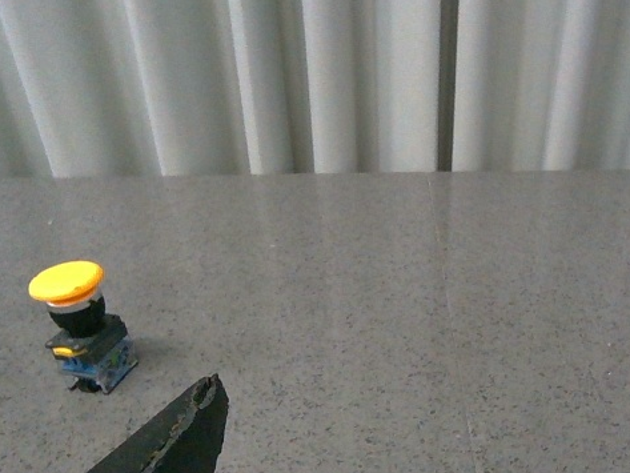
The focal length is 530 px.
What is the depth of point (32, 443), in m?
0.297
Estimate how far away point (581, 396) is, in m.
0.326
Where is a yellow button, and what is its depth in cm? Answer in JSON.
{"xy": [68, 283], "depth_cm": 29.8}
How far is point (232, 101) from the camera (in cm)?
68.4
